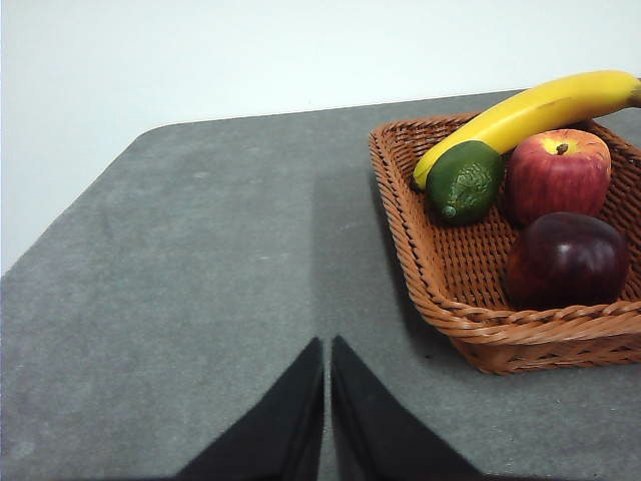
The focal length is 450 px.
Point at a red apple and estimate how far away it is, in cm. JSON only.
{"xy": [557, 170], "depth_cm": 30.8}
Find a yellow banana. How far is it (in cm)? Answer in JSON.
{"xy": [559, 102], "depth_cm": 37.7}
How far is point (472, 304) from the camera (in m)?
0.293
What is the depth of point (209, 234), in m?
0.415
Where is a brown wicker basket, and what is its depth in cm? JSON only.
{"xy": [453, 265], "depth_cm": 32.8}
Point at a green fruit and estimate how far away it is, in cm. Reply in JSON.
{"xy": [466, 175], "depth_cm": 34.0}
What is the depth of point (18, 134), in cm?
70.5
